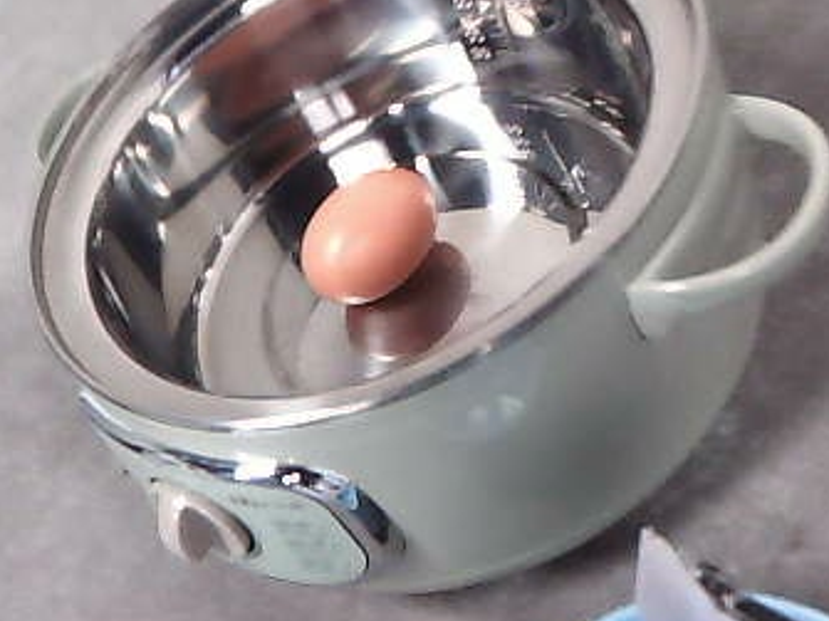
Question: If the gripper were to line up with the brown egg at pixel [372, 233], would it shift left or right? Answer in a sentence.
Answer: With respect to the fingers, the brown egg at pixel [372, 233] is located on the right.

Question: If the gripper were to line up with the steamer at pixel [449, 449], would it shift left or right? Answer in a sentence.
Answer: With respect to the fingers, the steamer at pixel [449, 449] is located on the right.

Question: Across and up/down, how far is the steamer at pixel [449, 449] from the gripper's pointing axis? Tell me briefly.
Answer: Shift 50 mm right and 60 mm down.

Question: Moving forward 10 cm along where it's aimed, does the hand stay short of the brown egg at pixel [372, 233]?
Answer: yes

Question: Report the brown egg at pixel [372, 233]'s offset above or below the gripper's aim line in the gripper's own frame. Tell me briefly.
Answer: The gripper should go 28 mm down.

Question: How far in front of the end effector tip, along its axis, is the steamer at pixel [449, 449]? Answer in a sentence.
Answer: Measured along the approach axis, the fingertips are short of the steamer at pixel [449, 449] by 164 mm.

